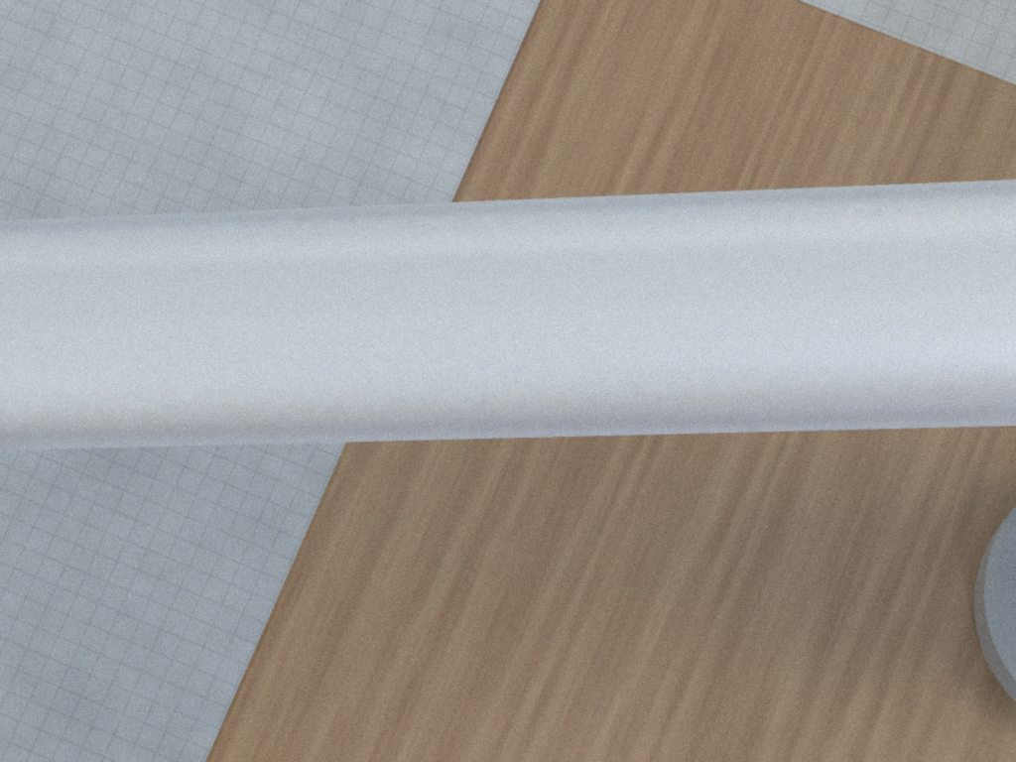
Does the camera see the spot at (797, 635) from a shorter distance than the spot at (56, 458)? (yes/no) yes
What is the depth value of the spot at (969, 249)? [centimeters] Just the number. 80.9
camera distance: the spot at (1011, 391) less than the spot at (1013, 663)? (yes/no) yes
